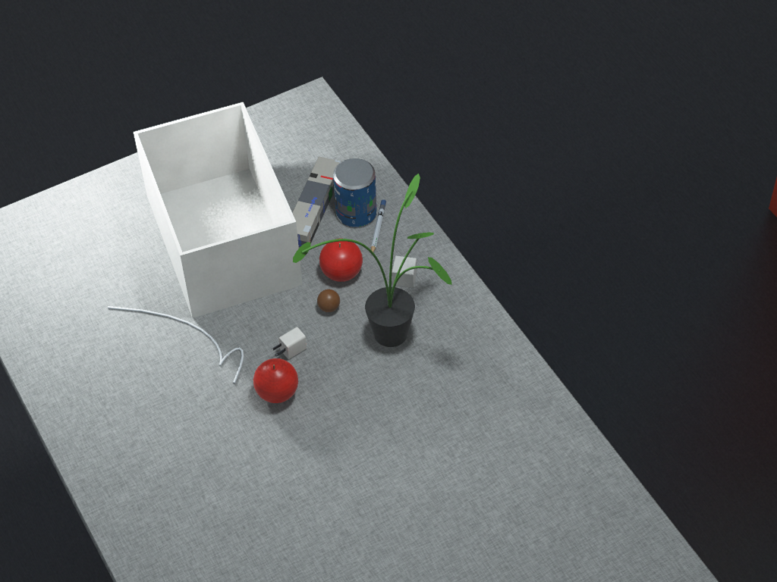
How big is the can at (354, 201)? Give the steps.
Physical span ≈ 12.4 cm
Opposite edges: (353, 158), (356, 226)
Span in the image = √((356 - 353)² + (226 - 158)²) = 68 px
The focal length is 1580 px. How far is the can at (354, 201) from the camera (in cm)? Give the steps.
Distance from the camera = focal length × physical span / span in the image = 1580 × 12.4 / 68 = 288.1 cm
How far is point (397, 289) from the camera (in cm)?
265.0
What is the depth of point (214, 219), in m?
2.85
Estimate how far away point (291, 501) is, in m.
2.49
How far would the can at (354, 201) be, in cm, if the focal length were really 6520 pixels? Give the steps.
Distance from the camera = focal length × physical span / span in the image = 6520 × 12.4 / 68 = 1188.9 cm
